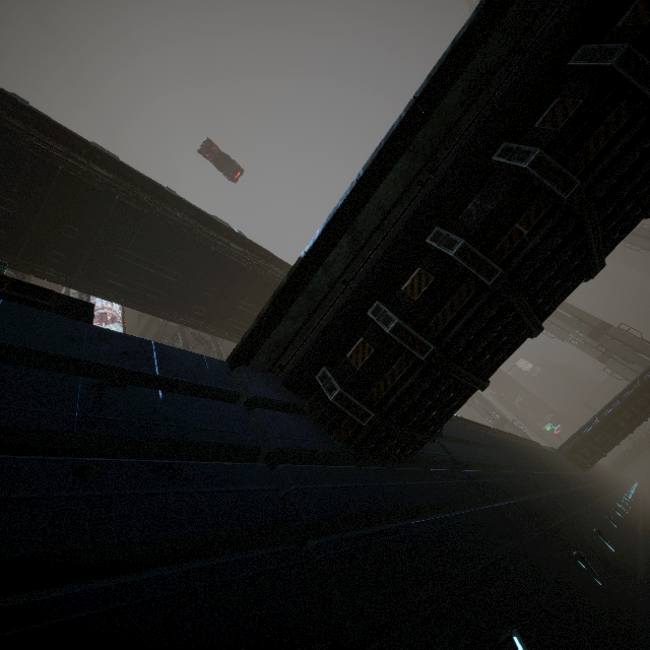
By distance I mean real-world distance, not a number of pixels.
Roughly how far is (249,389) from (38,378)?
8.30 feet

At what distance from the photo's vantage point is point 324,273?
533cm

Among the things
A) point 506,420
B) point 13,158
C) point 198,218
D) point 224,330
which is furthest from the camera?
point 506,420

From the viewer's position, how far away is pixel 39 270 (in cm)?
1319

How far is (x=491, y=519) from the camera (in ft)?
21.6

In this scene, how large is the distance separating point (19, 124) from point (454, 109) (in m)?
13.8

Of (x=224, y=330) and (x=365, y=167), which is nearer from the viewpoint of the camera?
(x=365, y=167)

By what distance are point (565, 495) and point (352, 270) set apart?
48.3 feet

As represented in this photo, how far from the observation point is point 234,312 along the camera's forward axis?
18.0 metres

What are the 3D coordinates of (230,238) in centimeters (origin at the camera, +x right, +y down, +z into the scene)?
(-479, -438, 1639)

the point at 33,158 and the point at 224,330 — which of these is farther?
the point at 224,330

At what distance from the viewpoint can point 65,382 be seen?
299 cm

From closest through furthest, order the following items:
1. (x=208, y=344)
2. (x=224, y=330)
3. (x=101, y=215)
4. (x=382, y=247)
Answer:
(x=382, y=247) < (x=101, y=215) < (x=224, y=330) < (x=208, y=344)

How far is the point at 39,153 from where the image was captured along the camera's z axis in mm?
11031

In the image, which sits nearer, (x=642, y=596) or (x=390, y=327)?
(x=390, y=327)

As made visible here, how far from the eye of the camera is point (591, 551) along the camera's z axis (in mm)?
9984

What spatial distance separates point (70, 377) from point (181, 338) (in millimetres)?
21568

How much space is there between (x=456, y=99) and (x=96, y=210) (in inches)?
527

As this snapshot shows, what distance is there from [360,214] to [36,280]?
40.1 m

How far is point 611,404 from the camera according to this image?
25.9 m

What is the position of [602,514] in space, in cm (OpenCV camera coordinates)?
(1432, 976, 1675)

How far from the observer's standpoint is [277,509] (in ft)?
11.0

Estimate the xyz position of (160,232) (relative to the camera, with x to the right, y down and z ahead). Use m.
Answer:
(-7.10, -4.02, 14.06)
